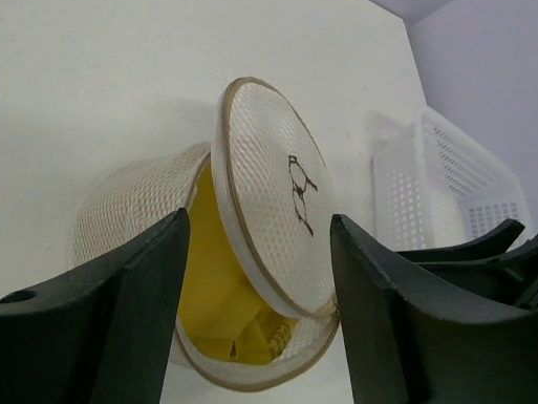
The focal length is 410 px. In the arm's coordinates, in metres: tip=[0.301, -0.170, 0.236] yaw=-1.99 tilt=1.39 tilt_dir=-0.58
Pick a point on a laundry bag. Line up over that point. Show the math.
Laundry bag: at (229, 342)
Going straight down, the gripper lands at: (66, 291)
Offset right in the image ≈ 0.062 m
Offset up in the image ≈ -0.036 m
Image right, in the arm's axes = (cos(yaw), sin(yaw)) = (cos(-1.99), sin(-1.99)) = (-0.407, -0.913)
Image up, in the arm's axes = (-sin(yaw), cos(yaw)) = (0.913, -0.407)
Move = offset right × image right + offset up × image up = 0.062 × (-0.407, -0.913) + (-0.036) × (0.913, -0.407) = (-0.058, -0.042) m
New position = tip + move = (0.301, -0.170) + (-0.058, -0.042) = (0.243, -0.212) m
Distance to move = √((-0.058)² + (-0.042)²) = 0.072 m
Lined up before the move (within 0.02 m)? 0.072 ≥ 0.02, so no
